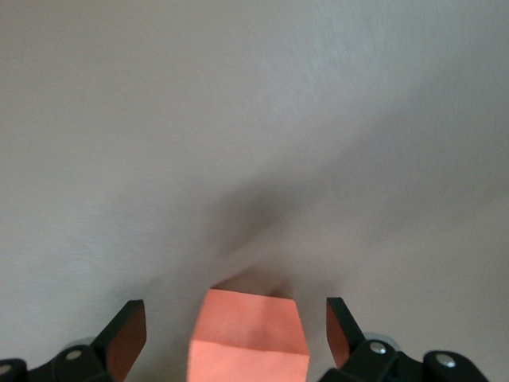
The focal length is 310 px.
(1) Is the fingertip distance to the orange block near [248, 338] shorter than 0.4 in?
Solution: no
